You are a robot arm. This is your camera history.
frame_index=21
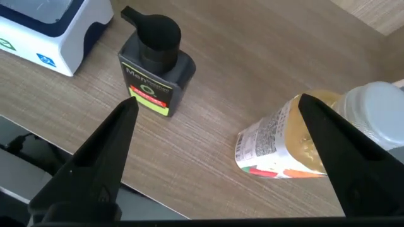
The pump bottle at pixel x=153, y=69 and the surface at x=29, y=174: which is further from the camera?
The surface at x=29, y=174
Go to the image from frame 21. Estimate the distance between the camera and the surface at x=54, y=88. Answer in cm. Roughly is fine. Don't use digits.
Twenty-four centimetres
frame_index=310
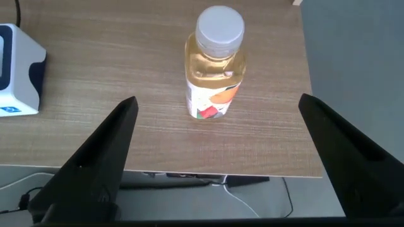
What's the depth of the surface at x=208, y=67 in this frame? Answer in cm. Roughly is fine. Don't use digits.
Nineteen centimetres
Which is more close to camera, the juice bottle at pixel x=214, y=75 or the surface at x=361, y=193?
The surface at x=361, y=193
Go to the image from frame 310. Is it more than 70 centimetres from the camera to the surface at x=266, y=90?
No
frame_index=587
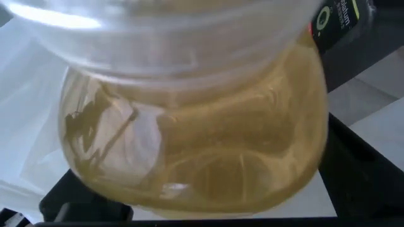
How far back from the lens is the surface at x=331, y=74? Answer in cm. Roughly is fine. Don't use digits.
Fourteen centimetres
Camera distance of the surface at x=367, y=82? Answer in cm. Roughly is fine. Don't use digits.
Seventeen centimetres
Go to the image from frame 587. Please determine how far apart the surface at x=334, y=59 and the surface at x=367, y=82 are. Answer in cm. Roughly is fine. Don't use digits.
Seven centimetres
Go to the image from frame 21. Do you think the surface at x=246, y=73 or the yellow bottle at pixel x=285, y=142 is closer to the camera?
The yellow bottle at pixel x=285, y=142
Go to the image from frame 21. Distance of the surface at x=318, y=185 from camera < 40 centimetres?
Yes
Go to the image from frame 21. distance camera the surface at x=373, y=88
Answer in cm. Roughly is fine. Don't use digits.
Twelve centimetres
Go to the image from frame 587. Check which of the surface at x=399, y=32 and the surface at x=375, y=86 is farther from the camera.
The surface at x=375, y=86
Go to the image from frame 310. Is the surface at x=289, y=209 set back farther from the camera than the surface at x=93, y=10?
Yes
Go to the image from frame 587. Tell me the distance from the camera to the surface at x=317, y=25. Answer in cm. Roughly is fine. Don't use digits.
Fourteen centimetres
